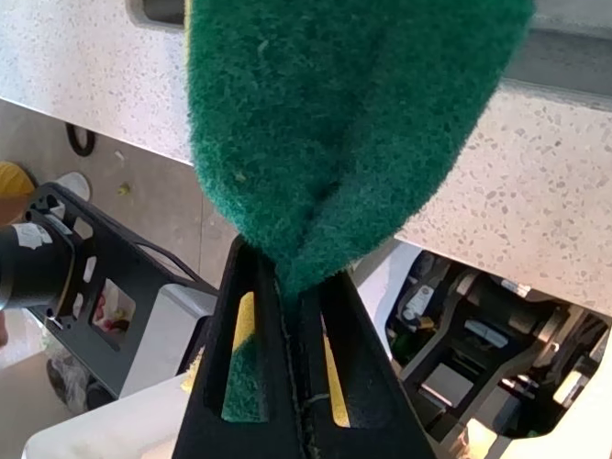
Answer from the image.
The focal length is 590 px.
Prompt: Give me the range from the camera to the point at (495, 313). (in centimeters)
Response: 107.0 centimeters

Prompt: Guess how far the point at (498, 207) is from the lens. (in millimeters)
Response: 345 millimeters

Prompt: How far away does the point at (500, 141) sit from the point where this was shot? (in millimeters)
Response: 336 millimeters

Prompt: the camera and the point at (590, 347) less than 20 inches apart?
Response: No

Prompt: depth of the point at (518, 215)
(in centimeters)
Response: 34.1 centimeters

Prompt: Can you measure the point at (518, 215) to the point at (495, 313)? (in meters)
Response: 0.774 meters

